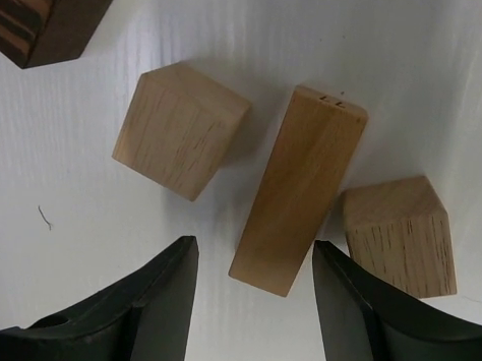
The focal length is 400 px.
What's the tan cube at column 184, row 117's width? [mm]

30 millimeters

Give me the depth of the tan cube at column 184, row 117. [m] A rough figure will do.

0.11 meters

